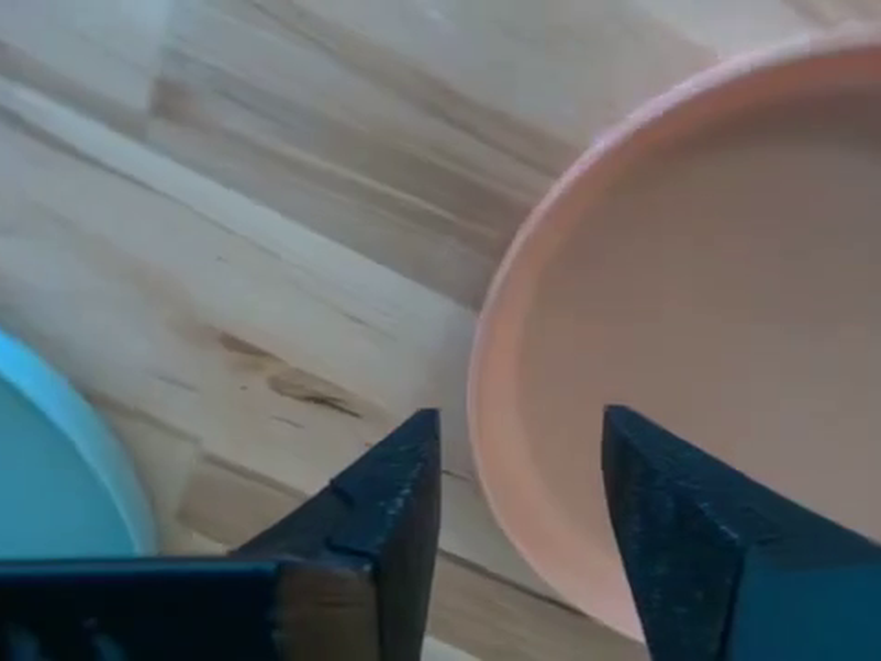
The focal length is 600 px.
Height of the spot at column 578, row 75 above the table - 0 millimetres
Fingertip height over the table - 70 millimetres
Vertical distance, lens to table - 163 millimetres
